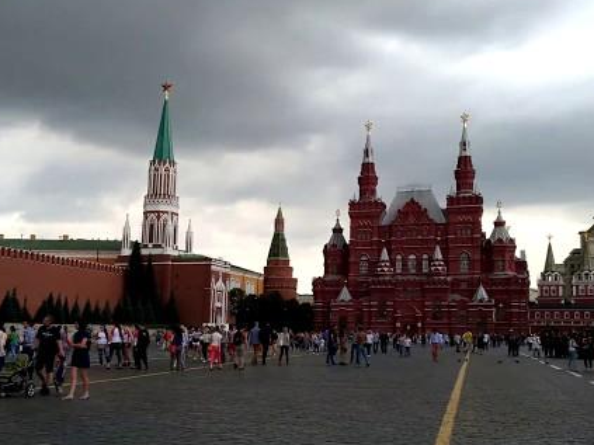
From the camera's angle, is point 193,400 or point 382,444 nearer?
point 382,444

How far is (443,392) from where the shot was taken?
15487 millimetres

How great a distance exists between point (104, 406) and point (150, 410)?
0.92 metres

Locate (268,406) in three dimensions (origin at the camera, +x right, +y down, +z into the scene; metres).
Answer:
(-0.46, 3.00, 11.98)

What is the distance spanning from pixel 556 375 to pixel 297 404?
12.9 metres

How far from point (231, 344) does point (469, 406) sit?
52.4 ft

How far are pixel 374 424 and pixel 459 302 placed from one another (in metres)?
71.1

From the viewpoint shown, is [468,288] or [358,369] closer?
[358,369]

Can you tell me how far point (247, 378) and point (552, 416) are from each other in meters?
9.71

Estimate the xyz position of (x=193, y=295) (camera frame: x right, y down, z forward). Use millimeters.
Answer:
(-11034, 7764, 77526)

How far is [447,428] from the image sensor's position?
30.8 ft

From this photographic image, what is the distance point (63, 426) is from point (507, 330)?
7353 centimetres

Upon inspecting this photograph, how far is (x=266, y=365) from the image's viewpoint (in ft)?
87.0

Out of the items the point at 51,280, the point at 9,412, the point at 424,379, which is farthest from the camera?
the point at 51,280

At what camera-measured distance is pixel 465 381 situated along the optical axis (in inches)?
766

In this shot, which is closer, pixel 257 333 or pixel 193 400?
pixel 193 400

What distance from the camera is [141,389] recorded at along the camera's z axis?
14808 mm

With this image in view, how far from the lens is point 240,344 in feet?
75.2

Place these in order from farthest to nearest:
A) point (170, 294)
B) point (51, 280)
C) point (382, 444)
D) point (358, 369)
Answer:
point (170, 294), point (51, 280), point (358, 369), point (382, 444)

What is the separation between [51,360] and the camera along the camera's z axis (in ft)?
43.9

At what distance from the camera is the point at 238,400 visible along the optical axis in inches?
509

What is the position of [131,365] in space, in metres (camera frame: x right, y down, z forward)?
(-5.63, 4.87, 24.65)

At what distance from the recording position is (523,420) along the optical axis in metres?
10.5
